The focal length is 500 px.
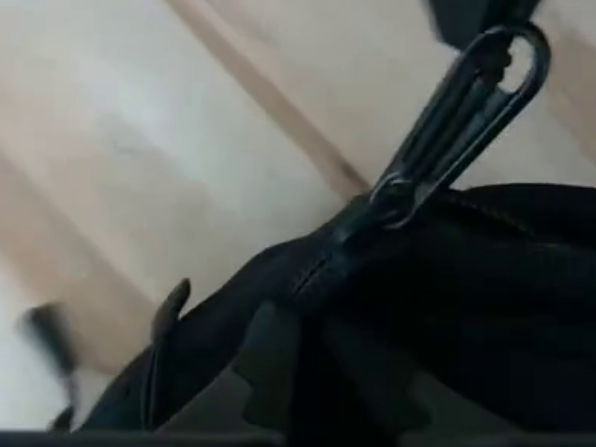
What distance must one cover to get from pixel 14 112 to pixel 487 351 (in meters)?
0.17

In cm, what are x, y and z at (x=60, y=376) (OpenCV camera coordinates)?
(-9.1, 5.9, 18.2)

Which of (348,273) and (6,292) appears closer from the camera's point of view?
(348,273)

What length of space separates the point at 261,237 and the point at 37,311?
9.0cm

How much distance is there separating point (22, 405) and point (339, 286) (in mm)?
149

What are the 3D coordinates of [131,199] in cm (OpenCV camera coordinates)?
(-6.1, -0.9, 17.8)

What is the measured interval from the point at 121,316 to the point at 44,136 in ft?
0.24

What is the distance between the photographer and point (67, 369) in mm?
182

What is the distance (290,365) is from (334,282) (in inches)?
1.36

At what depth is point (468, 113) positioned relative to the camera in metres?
0.10

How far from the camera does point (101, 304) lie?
18.0 centimetres

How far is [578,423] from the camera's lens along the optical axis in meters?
0.12

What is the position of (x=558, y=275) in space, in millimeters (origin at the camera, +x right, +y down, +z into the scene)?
(61, 12, 118)

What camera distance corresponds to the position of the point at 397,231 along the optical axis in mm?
111

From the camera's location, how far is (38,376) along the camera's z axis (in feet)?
0.59

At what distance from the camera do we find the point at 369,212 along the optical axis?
10.6cm

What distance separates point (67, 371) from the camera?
182mm

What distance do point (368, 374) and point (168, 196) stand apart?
125 mm

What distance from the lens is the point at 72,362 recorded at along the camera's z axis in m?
0.18

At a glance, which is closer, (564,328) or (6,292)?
(564,328)

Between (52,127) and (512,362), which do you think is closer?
(512,362)
